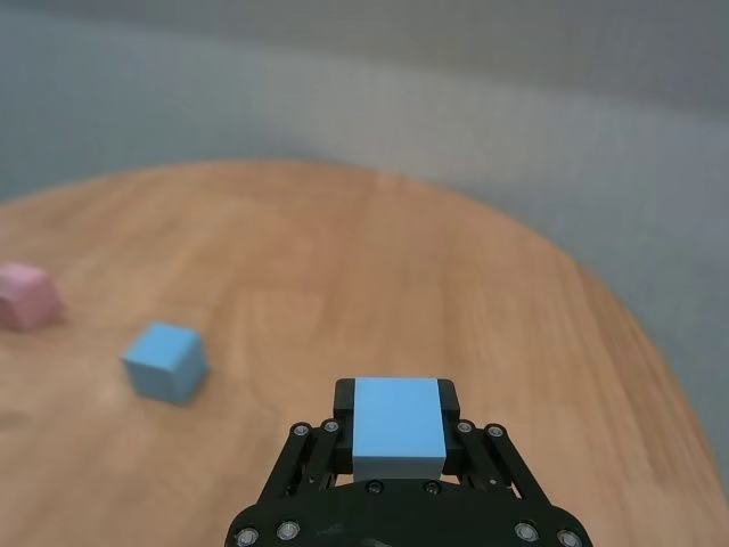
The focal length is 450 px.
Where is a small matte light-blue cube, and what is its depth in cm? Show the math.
Location: (165, 364)
Edge pixels: (126, 352), (206, 372)
Span in pixels = sqrt((206 - 126)**2 + (372 - 352)**2) = 82 px
True span ~ 4.7 cm
Depth = focal length * true span / span in pixels = 450 * 4.7 / 82 = 25.8 cm
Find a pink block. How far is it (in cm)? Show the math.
Location: (29, 296)
Edge pixels: (31, 267), (31, 327)
Span in pixels = 327 - 267 = 60 px
True span ~ 4.0 cm
Depth = focal length * true span / span in pixels = 450 * 4.0 / 60 = 30.0 cm
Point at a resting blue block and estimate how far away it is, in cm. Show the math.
Location: (399, 443)
Edge pixels: (354, 429), (442, 429)
Span in pixels = 442 - 354 = 88 px
True span ~ 2.7 cm
Depth = focal length * true span / span in pixels = 450 * 2.7 / 88 = 13.8 cm
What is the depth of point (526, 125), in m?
0.435
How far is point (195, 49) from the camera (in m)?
0.544
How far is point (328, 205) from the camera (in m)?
0.453
